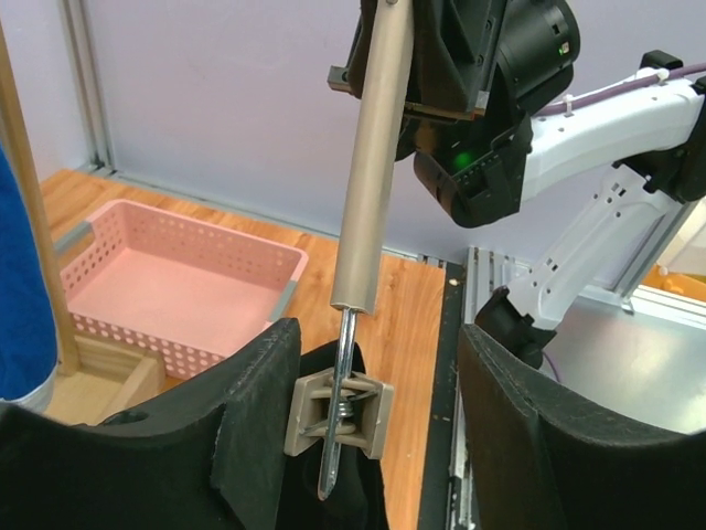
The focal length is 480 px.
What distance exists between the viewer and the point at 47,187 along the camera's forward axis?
32.63 inches

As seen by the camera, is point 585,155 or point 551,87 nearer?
point 551,87

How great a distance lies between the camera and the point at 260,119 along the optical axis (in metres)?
0.84

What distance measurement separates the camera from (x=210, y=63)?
803 millimetres

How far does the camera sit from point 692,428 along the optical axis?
0.64m

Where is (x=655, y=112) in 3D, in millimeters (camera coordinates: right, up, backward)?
(251, 127, -377)

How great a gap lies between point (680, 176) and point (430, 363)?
0.38 m

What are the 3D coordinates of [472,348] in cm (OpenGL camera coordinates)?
(3.0, -2.1, -11.6)

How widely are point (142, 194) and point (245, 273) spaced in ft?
0.92

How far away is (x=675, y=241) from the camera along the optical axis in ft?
5.78

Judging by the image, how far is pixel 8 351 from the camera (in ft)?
0.67

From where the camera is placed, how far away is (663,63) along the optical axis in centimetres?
40.3

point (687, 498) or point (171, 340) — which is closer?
point (687, 498)

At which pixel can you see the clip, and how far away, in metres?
[345,411], 0.133 metres

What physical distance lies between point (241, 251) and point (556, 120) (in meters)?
0.47

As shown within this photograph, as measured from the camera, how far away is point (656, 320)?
818 millimetres

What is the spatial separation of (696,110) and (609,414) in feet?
1.41

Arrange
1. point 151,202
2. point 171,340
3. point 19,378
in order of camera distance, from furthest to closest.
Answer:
point 151,202, point 171,340, point 19,378
